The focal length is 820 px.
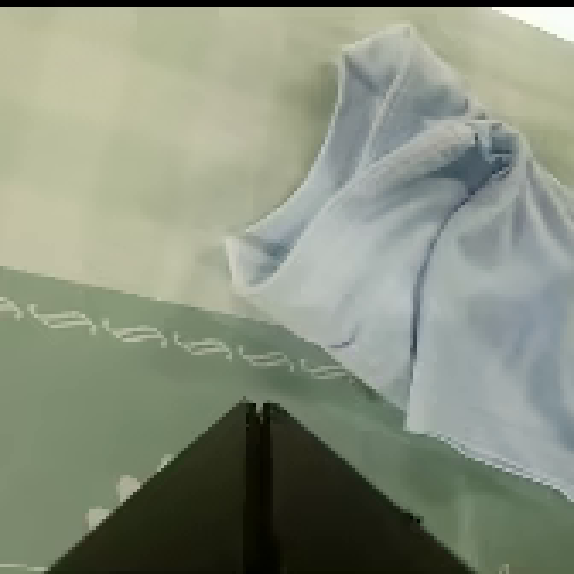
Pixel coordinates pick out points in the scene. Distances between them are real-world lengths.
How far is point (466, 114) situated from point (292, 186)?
0.362 feet

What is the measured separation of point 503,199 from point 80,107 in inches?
8.92

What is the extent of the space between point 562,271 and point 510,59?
0.433 feet

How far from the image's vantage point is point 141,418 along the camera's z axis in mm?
390

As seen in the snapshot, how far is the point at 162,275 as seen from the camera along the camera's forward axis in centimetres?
40.1

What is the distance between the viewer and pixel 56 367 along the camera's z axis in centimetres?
37.7

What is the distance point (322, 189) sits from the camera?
1.422ft

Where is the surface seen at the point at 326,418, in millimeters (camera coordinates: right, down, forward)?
(20, 69, 428)

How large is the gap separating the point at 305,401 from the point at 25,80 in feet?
0.683

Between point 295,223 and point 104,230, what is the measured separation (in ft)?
0.322

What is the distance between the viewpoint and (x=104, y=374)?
0.385m

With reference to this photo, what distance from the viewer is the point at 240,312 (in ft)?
1.362

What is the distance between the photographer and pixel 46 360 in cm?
37.5

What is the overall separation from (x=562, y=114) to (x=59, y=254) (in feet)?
1.011

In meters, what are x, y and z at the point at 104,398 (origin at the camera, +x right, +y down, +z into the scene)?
(-0.086, 0.052, 0.384)

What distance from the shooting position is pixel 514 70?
488 mm

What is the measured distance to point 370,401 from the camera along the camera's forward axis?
43.9 centimetres

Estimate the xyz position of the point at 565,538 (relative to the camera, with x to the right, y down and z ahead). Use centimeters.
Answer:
(16.3, 14.7, 47.9)
